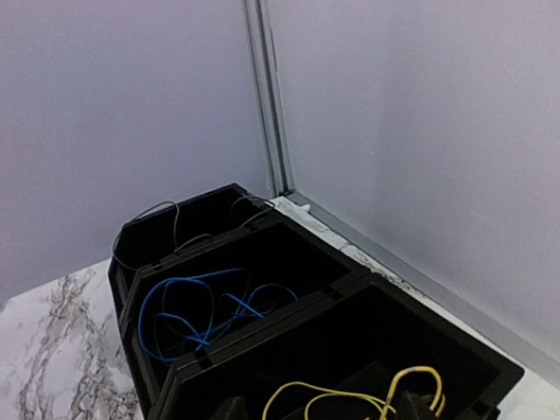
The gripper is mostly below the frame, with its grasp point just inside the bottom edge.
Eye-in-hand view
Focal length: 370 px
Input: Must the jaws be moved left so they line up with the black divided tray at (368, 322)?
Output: no
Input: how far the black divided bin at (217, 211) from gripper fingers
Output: 35.2 centimetres
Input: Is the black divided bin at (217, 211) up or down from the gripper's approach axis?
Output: down
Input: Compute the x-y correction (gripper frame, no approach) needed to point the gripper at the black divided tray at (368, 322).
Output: 3.3 centimetres to the right and 7.6 centimetres down
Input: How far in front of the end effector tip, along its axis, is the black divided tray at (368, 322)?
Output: 12.9 centimetres
